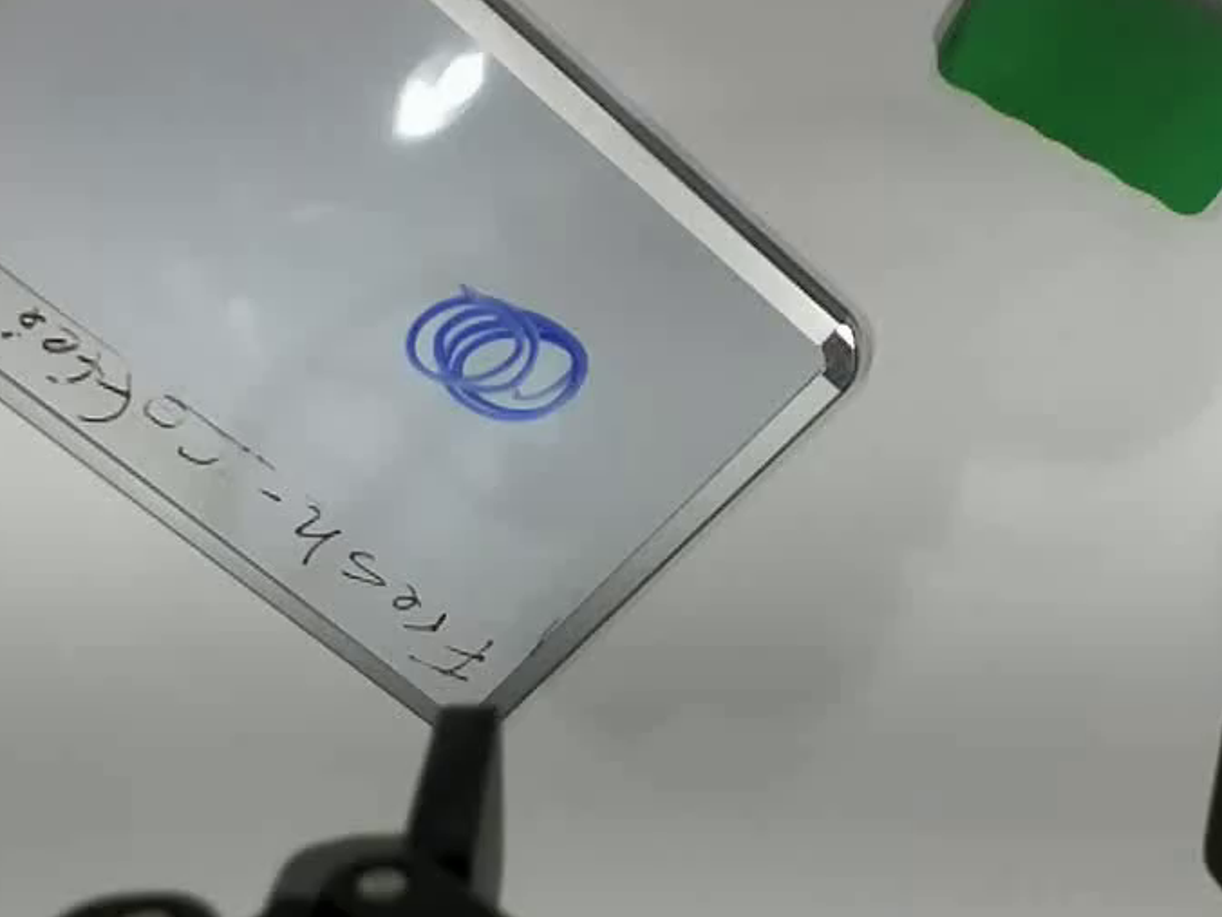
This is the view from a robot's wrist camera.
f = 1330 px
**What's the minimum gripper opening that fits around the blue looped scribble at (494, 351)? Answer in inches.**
1.9 inches

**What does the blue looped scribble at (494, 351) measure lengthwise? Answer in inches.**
2.7 inches

